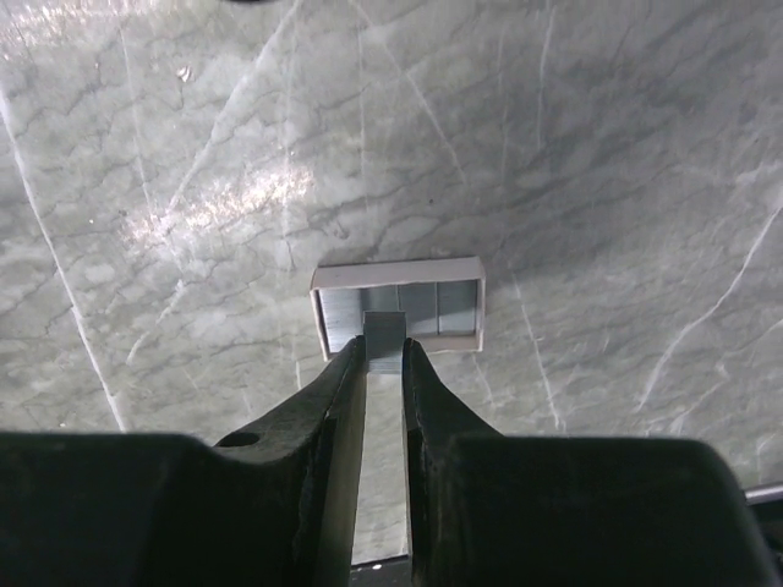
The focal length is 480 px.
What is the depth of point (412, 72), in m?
0.127
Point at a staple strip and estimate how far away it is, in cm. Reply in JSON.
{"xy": [384, 327], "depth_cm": 15.1}
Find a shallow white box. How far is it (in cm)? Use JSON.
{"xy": [398, 265], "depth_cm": 15.6}
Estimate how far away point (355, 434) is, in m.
0.113
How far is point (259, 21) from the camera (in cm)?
11.9
